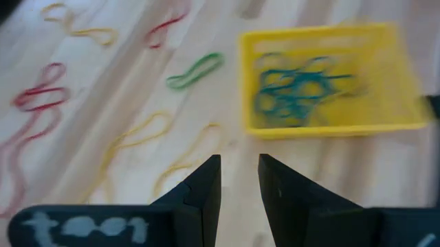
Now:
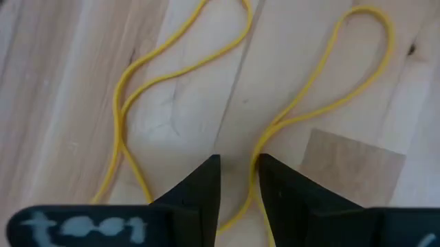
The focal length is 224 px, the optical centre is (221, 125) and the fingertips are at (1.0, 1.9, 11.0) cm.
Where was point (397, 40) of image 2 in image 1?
[225, 139]
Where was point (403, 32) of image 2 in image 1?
[228, 136]
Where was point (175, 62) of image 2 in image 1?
[136, 137]
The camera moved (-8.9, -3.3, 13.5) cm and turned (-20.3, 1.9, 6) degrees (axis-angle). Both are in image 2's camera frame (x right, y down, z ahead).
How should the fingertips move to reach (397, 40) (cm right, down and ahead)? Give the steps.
In image 1: (225, 139)
Lens distortion: small
Corrected for the turn = (225, 139) rotated by (20.3, -1.9, -6) degrees = (215, 58)
Disparity in x = 215 − 397 = -182 px
Pixels from centre = 215 − 221 = -6 px
Depth = (focal length × move right − pixels from centre × move ahead) ÷ disparity = (224 × (-8.9) − (-6) × 13.5) ÷ (-182) = (-1993.6 − (-81)) ÷ (-182) = -1912.6 ÷ (-182) = 10.5 cm
Right of the camera ≈ 8.4 cm
Down from the camera ≈ -4.1 cm
Offset = (right, down, depth) − fingertips = (8.4, -4.1, 10.5) − (1.0, 1.9, 11.0) = (7.4, -6.0, -0.5) cm
Between the fingers? no
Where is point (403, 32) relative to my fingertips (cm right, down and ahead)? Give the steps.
In image 1: (228, 136)
Lens distortion: small
Corrected for the turn = (228, 136) rotated by (20.3, -1.9, -6) degrees = (217, 54)
Disparity in x = 217 − 403 = -186 px
Pixels from centre = 217 − 221 = -4 px
Depth = (focal length × move right − pixels from centre × move ahead) ÷ disparity = (224 × (-8.9) − (-4) × 13.5) ÷ (-186) = (-1993.6 − (-54)) ÷ (-186) = -1939.6 ÷ (-186) = 10.4 cm
Right of the camera ≈ 8.6 cm
Down from the camera ≈ -4.4 cm
Offset = (right, down, depth) − fingertips = (8.6, -4.4, 10.4) − (1.0, 1.9, 11.0) = (7.6, -6.3, -0.6) cm
Between the fingers? no
